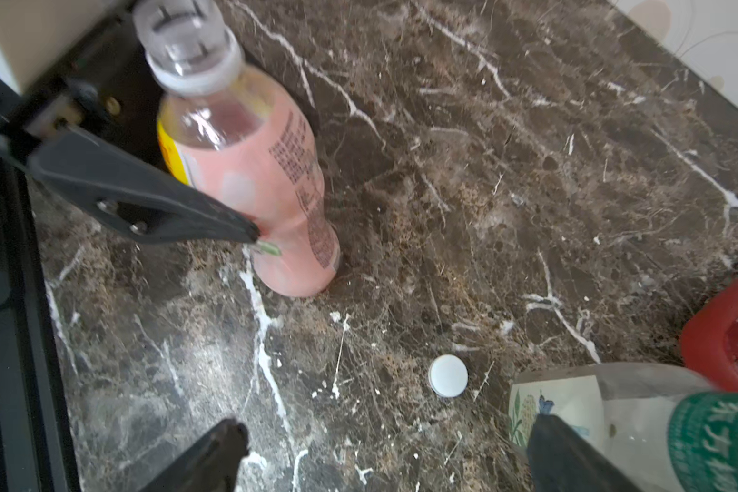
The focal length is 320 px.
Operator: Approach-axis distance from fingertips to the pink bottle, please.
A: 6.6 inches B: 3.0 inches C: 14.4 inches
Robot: B
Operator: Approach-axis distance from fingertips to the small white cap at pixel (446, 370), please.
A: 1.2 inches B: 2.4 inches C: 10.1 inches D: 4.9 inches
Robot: D
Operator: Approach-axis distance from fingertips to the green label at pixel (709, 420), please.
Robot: 0.3 inches
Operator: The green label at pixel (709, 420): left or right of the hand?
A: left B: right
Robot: B
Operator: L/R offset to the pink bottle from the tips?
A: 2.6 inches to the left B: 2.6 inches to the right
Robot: A
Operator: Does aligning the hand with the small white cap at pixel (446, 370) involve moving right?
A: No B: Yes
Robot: B
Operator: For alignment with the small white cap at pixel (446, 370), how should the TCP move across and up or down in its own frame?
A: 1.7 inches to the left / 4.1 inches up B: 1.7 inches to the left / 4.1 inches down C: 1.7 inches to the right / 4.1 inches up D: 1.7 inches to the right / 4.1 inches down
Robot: D
